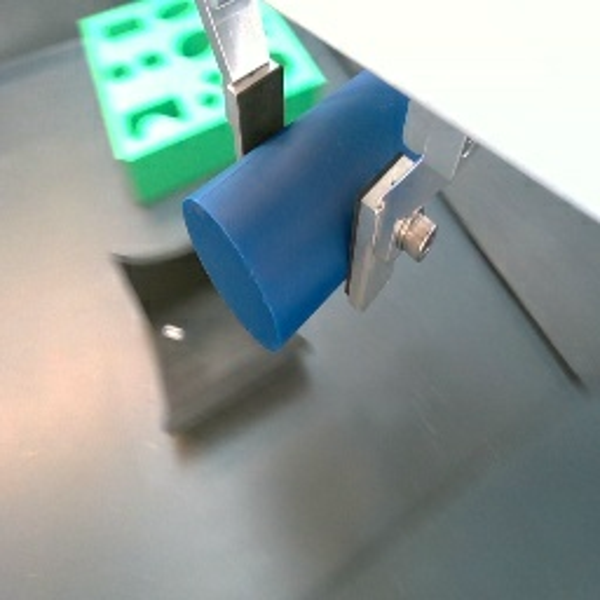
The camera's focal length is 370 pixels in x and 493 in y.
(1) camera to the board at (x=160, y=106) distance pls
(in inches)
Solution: approximately 16.0 in
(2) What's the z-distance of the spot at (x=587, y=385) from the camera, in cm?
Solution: approximately 30.7 cm
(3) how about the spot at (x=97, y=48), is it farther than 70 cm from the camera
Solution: no
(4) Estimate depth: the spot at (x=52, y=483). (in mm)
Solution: approximately 287 mm
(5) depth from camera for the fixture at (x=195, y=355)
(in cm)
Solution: approximately 32.5 cm
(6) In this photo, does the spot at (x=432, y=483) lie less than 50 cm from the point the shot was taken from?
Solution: yes
